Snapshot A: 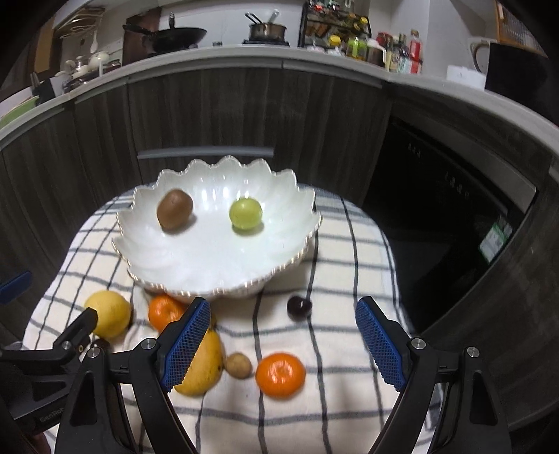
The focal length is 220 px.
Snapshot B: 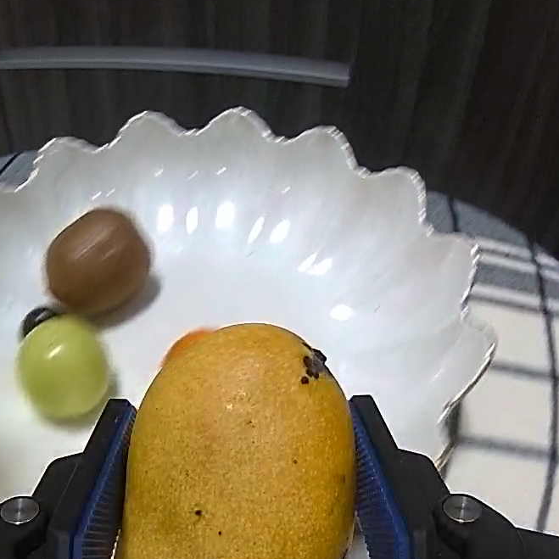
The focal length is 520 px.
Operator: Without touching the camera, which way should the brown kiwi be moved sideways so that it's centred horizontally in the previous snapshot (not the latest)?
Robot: right
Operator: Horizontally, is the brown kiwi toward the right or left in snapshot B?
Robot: left
